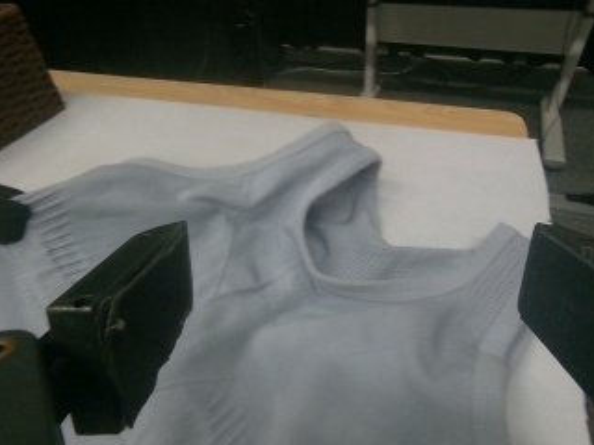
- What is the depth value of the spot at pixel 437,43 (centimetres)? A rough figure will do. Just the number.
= 162
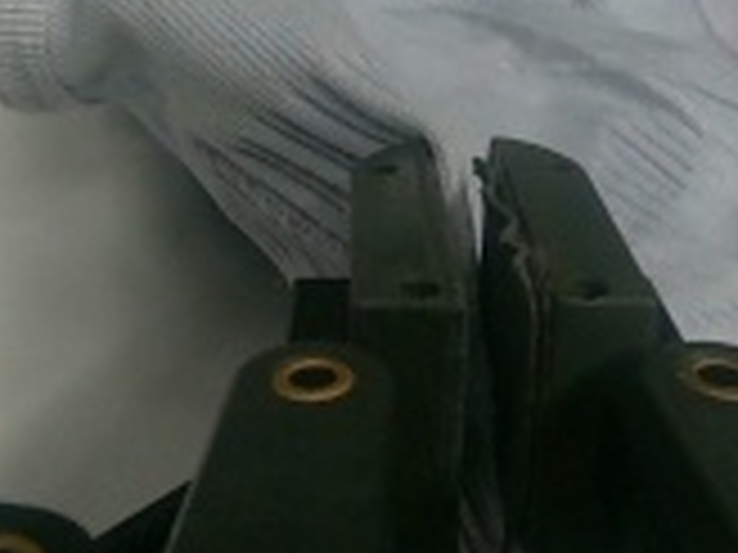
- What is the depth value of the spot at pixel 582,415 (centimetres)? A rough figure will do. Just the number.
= 8
